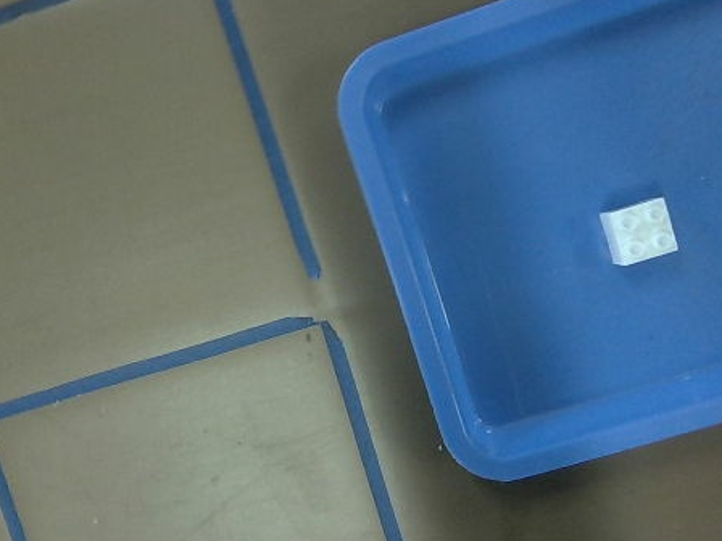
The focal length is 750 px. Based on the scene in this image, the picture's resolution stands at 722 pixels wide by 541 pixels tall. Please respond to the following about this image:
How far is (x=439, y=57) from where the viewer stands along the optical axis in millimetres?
445

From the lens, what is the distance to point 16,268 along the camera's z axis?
475mm

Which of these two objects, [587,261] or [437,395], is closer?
[437,395]

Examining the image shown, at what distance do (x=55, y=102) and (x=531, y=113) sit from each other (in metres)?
0.296

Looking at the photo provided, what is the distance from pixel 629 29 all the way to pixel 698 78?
0.051 m

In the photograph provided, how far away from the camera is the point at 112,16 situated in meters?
0.460

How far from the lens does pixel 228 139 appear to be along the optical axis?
46.6cm

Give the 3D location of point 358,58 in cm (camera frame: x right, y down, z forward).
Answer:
(-0.2, -12.0, 42.7)

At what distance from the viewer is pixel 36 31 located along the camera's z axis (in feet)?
1.515

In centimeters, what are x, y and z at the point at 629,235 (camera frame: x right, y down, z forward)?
(15.8, -2.0, 45.0)

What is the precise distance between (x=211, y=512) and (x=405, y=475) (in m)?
0.131

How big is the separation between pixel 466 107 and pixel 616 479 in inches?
10.01

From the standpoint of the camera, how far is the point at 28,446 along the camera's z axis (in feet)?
1.589

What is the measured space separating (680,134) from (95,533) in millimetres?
453

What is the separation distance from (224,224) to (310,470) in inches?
6.68

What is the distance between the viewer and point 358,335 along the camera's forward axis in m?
0.476

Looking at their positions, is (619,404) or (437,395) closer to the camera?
(437,395)

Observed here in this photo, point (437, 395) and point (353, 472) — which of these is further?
point (353, 472)

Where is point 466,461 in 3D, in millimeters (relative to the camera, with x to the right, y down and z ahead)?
(61, 110, 431)

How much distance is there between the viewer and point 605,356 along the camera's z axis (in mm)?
474

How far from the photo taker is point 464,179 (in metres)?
0.464
